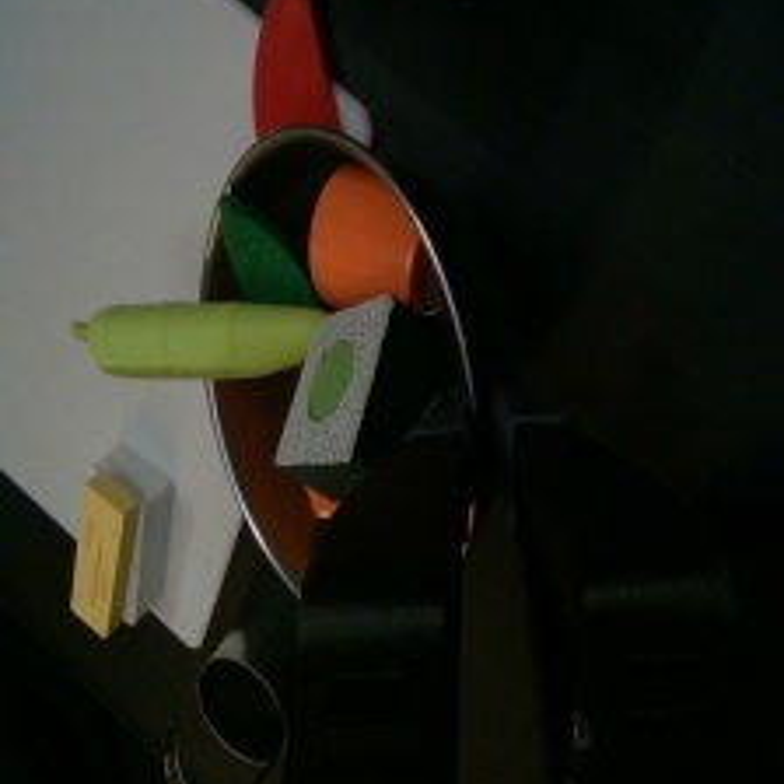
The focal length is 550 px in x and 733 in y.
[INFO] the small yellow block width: 26 mm
